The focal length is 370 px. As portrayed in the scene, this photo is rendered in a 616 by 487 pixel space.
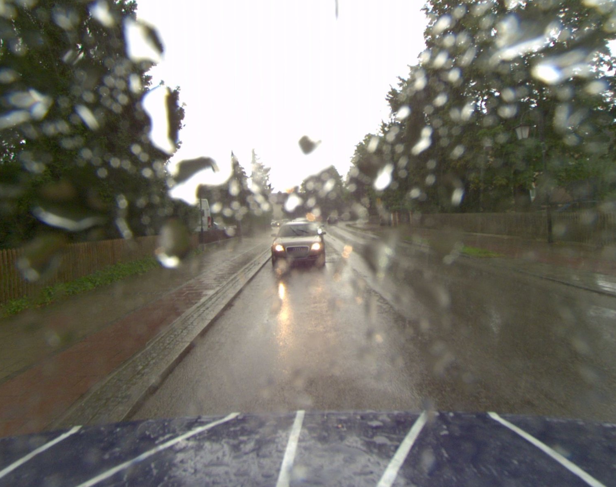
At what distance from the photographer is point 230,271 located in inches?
449

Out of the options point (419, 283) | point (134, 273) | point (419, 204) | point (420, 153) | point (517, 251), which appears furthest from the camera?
point (419, 204)

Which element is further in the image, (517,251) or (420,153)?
(420,153)

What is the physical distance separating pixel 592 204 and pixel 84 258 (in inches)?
1427

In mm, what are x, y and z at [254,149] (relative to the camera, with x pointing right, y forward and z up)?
(-7723, 52310, 13384)

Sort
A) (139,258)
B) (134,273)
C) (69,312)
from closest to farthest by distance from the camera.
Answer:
(69,312) < (134,273) < (139,258)

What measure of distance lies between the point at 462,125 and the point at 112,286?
15651 millimetres

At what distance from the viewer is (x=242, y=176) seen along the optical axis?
4109 centimetres

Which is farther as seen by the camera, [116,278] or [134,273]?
[134,273]

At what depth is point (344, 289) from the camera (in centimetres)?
855

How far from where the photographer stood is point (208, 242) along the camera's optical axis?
1944cm

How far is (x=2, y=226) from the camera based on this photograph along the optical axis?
1084 centimetres

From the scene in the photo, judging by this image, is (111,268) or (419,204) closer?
(111,268)

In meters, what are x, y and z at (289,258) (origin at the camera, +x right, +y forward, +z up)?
(-0.56, 11.39, -0.45)

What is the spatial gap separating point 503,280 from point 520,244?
751 cm

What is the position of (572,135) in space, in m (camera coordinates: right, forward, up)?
(11.61, 16.38, 4.78)

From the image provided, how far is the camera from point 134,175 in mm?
9787

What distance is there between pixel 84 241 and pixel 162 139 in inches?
153

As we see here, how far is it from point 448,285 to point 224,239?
1695 cm

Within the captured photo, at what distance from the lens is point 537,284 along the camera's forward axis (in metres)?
8.28

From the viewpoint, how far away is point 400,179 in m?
27.5

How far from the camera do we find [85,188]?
9.19 m

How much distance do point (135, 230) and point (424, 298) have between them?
10.5 meters
